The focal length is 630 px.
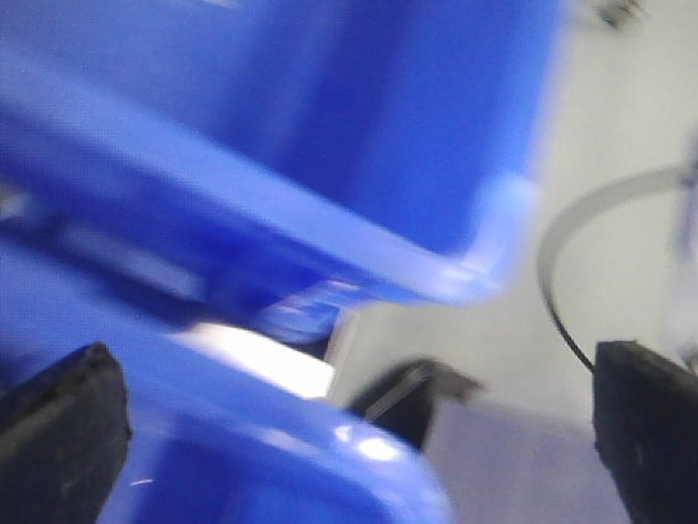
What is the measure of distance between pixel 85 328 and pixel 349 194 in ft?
0.780

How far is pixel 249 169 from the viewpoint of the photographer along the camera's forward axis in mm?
178

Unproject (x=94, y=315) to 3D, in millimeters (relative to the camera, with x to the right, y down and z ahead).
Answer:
(-65, 14, 162)

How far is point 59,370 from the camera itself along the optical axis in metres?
0.100

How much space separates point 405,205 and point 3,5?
0.247 m

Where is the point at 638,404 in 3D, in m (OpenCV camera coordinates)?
(0.046, 0.023, 0.102)

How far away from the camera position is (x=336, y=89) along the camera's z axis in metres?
0.399

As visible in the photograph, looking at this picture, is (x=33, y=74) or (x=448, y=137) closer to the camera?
(x=33, y=74)

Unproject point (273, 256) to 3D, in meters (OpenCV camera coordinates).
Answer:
(-0.027, -0.002, 0.228)

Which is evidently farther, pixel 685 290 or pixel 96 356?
pixel 685 290

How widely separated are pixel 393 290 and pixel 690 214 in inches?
15.74

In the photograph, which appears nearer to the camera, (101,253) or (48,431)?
(48,431)

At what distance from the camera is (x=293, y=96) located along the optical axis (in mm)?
388

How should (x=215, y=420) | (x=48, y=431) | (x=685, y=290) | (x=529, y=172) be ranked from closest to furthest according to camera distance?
(x=48, y=431) → (x=215, y=420) → (x=529, y=172) → (x=685, y=290)

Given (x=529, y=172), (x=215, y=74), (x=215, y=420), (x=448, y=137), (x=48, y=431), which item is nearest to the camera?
(x=48, y=431)

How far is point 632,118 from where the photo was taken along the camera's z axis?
173.2cm

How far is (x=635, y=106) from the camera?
1.747 metres

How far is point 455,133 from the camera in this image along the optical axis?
269 millimetres

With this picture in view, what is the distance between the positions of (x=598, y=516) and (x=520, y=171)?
1.933 ft

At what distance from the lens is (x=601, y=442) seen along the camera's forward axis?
0.116 m

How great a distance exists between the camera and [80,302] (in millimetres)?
163

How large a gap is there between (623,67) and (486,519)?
1422 millimetres

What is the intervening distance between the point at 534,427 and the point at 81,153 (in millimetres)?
784
